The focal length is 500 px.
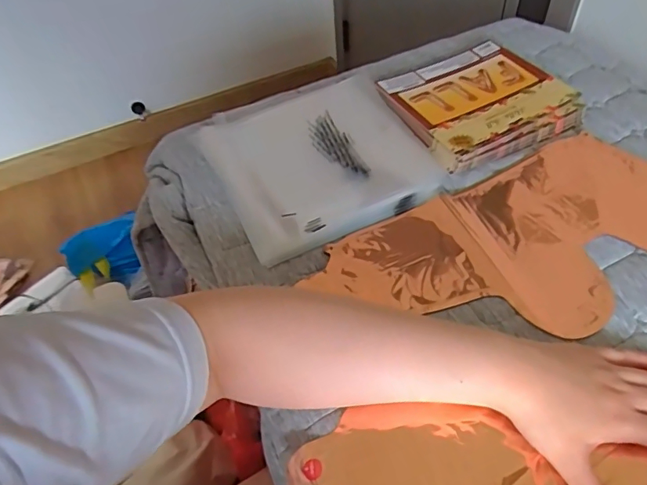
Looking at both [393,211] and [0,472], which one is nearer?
[0,472]

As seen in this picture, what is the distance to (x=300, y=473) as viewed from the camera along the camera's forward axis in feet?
1.215

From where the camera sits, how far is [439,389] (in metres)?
0.354

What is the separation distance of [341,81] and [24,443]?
514mm

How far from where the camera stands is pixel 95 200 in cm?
153.3

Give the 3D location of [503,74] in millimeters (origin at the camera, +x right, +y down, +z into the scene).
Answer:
(235, -216, 635)

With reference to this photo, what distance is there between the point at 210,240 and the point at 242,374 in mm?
181

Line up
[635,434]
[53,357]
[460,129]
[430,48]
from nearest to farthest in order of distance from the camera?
[53,357]
[635,434]
[460,129]
[430,48]

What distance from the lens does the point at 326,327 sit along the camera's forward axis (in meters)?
0.373

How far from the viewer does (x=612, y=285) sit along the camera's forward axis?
439mm

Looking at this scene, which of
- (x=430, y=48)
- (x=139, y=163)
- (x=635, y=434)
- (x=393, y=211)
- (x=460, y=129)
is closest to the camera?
(x=635, y=434)

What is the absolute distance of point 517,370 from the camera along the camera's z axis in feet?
1.131

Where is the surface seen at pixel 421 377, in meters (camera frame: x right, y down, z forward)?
(0.073, 0.100, 0.354)

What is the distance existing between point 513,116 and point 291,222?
0.300m

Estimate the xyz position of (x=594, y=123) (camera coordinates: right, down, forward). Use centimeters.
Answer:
(33.4, -14.6, 58.9)

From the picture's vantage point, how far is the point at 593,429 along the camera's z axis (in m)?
0.327

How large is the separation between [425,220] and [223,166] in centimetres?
23.2

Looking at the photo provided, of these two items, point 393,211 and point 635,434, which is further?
point 393,211

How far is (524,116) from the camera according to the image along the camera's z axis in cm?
57.9

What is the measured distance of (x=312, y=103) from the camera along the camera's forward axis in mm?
616

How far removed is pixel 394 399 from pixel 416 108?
37.3 cm

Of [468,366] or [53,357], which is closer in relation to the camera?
[53,357]

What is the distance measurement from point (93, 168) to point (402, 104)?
1.240 m
